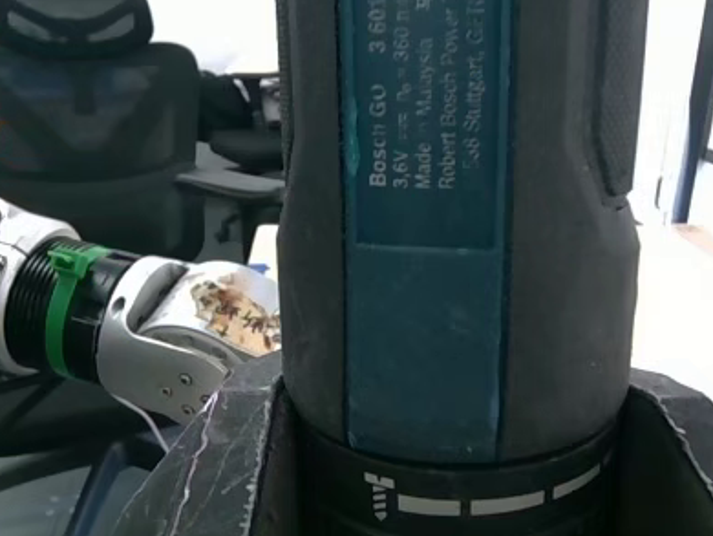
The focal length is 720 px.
**camera to the spot at <368, 280> distance pls**
6.6 cm

**What's the spatial distance between the spot at <485, 502> and the spot at <368, 280>?**
2.5 cm

**From this vantage point, how far off is the spot at <37, 277>?**
29.5 cm

**distance from camera to the spot at <207, 458>?**
6.7 cm

